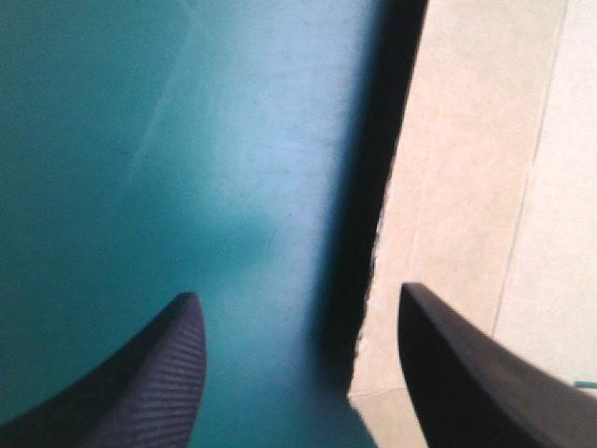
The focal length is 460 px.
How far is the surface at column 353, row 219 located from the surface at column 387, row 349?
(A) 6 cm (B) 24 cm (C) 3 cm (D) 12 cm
(A) 6 cm
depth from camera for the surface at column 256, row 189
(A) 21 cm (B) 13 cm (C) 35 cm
(A) 21 cm
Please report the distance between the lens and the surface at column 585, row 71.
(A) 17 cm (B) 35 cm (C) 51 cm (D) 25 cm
(D) 25 cm
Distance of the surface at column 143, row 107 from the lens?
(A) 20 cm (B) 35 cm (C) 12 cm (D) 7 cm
(A) 20 cm
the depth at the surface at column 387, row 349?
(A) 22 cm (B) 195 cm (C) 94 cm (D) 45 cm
(A) 22 cm
